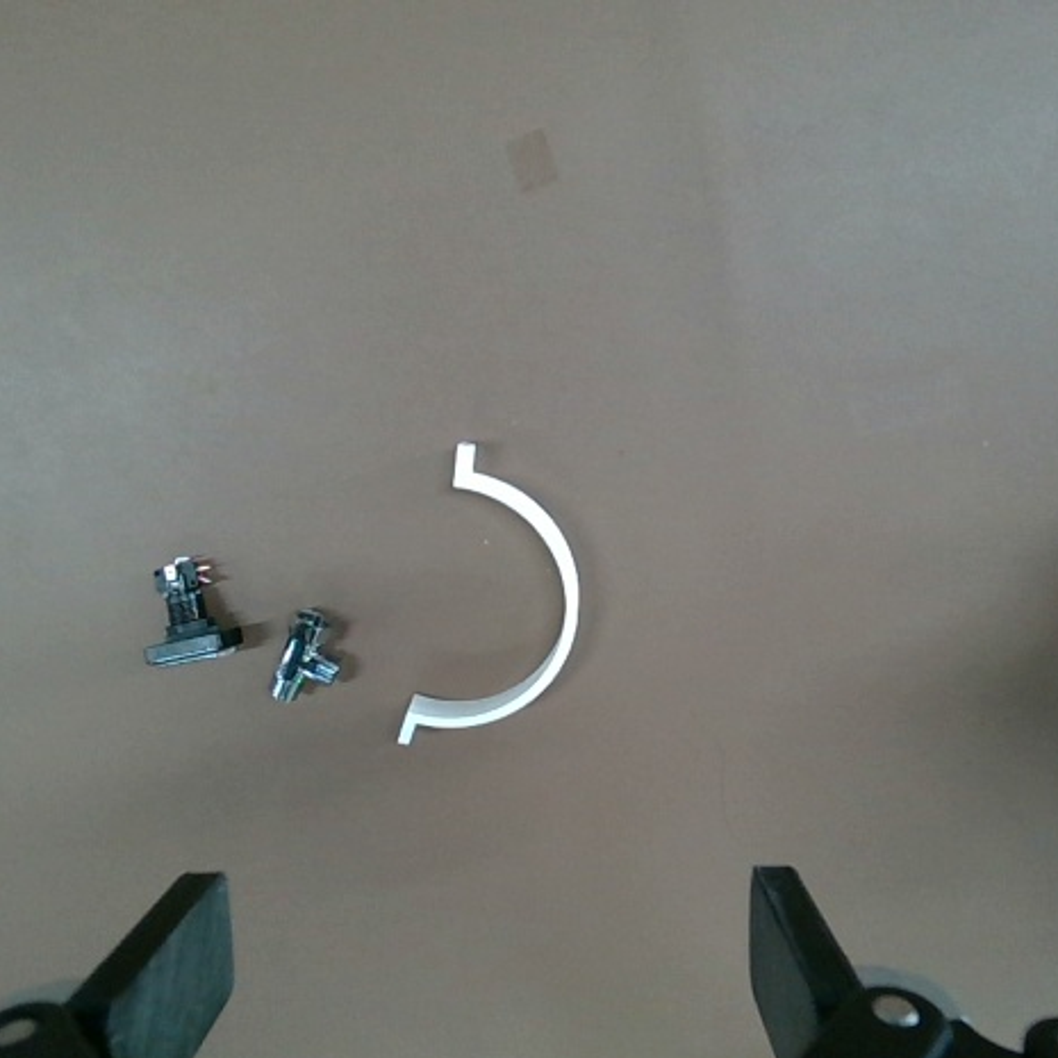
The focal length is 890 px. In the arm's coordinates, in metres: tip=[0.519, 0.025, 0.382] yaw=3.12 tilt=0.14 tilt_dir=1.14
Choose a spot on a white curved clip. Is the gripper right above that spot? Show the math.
White curved clip: pixel (431, 711)
Where the gripper would land: (569, 522)
Offset right in the picture ≈ -0.088 m
Offset up in the picture ≈ -0.119 m
Picture right, in the arm's axes = (cos(yaw), sin(yaw)) = (cos(3.12), sin(3.12)) = (-1.000, 0.022)
Picture up, in the arm's axes = (-sin(yaw), cos(yaw)) = (-0.022, -1.000)
Move = offset right × picture right + offset up × picture up = -0.088 × (-1.000, 0.022) + (-0.119) × (-0.022, -1.000) = (0.091, 0.117) m
Target = tip + move = (0.519, 0.025) + (0.091, 0.117) = (0.610, 0.142) m
Length of the move = √(0.091² + 0.117²) = 0.148 m
Lined up (within 0.02 m)? 0.148 ≥ 0.02, so no
